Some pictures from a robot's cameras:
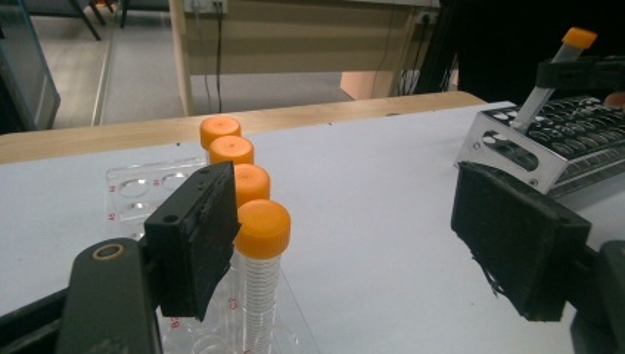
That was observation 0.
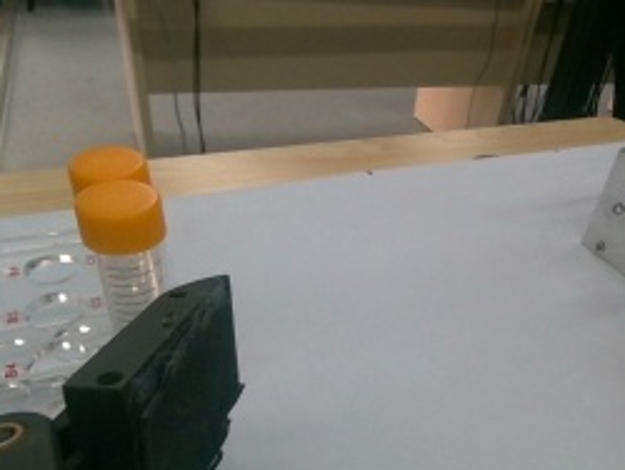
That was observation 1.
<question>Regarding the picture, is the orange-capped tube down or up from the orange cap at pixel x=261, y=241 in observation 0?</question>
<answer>Up.</answer>
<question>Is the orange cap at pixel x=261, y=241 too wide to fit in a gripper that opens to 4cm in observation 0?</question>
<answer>No.</answer>
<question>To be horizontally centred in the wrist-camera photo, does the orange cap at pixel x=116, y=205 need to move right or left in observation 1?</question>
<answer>Right.</answer>
